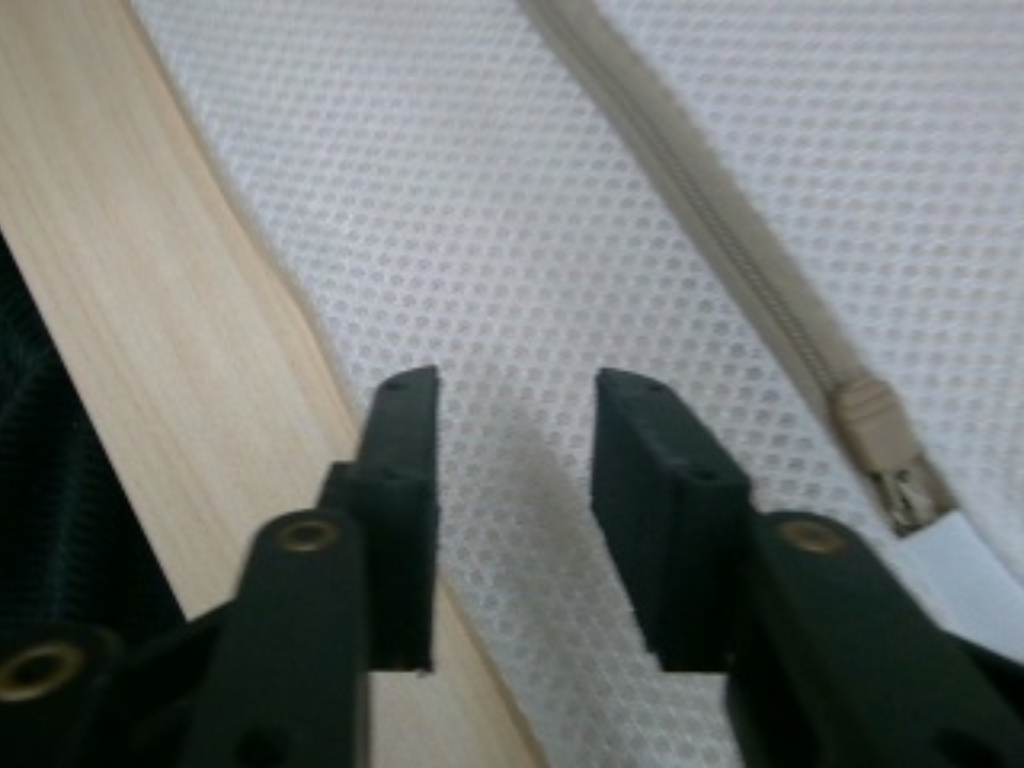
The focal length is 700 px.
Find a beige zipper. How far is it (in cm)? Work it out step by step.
Position in the image: (849, 398)
Edges: (715, 271), (770, 232)
Size in the image = √((770 - 715)² + (271 - 232)²) = 67 px
True size ≈ 1.3 cm
Distance from the camera = focal length × true size / size in the image = 700 × 1.3 / 67 = 13.6 cm
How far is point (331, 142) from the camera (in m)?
0.15
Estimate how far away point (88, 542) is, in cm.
16.2
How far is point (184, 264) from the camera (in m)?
0.15
